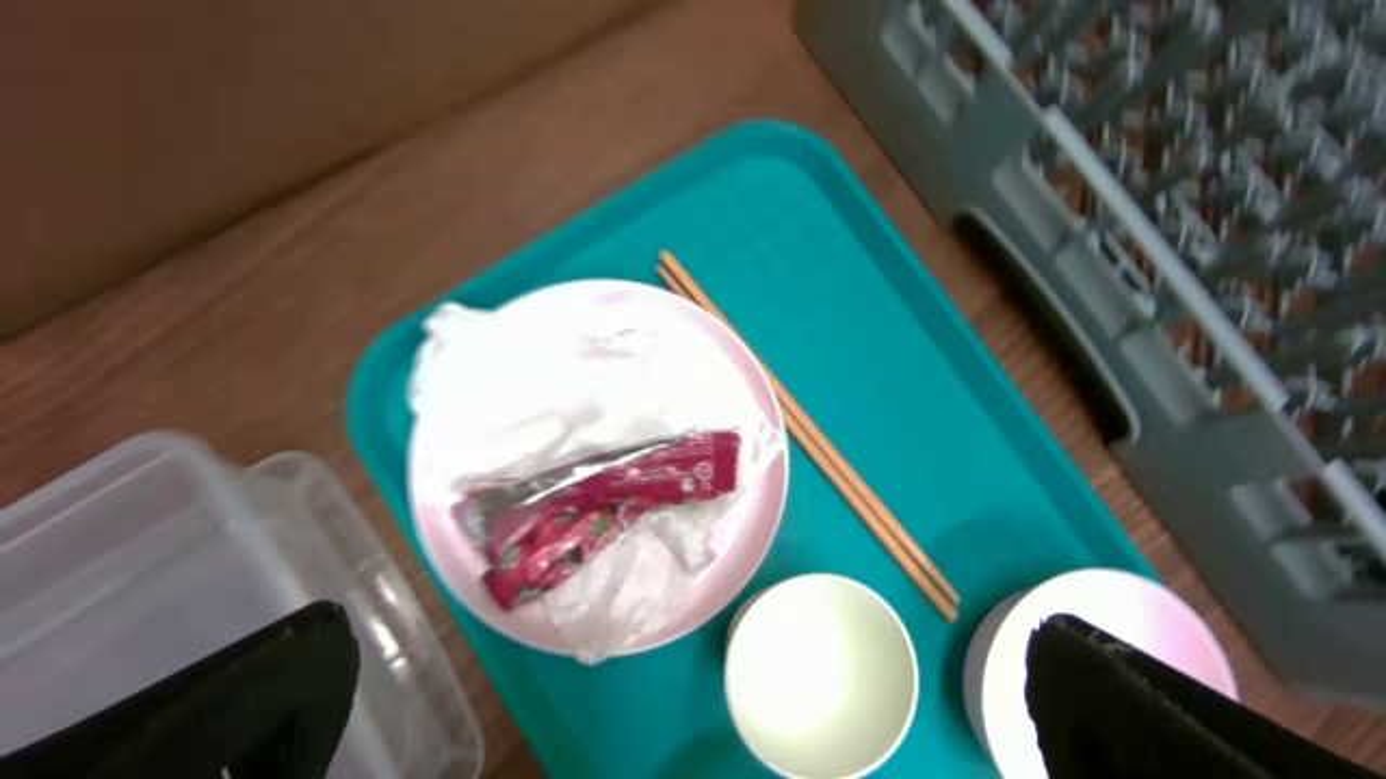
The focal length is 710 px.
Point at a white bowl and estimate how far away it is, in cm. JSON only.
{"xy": [819, 650], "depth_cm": 28.0}
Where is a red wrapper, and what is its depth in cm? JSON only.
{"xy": [551, 518], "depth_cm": 32.9}
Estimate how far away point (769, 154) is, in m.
0.409
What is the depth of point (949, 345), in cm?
39.0
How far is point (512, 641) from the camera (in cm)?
34.7
